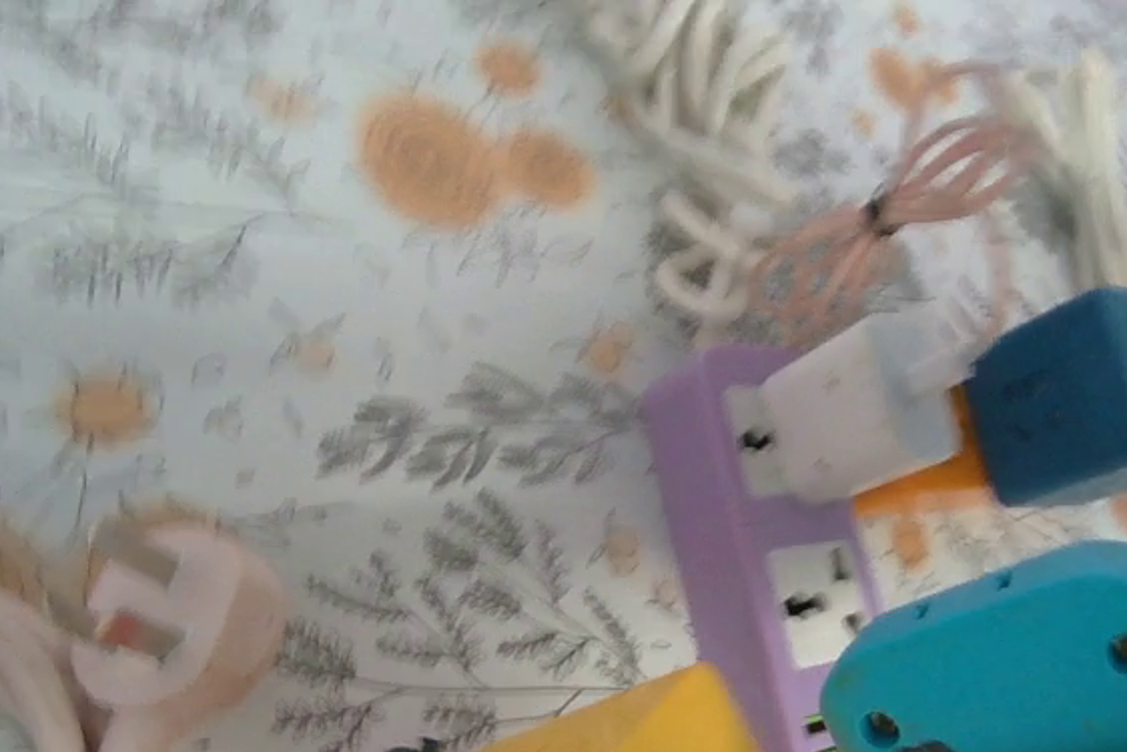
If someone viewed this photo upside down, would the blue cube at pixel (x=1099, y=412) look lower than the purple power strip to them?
yes

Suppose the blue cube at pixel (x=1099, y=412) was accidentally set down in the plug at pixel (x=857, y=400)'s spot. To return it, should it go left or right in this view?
right

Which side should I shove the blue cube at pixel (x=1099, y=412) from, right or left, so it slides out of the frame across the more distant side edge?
right

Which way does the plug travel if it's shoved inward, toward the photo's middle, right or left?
left

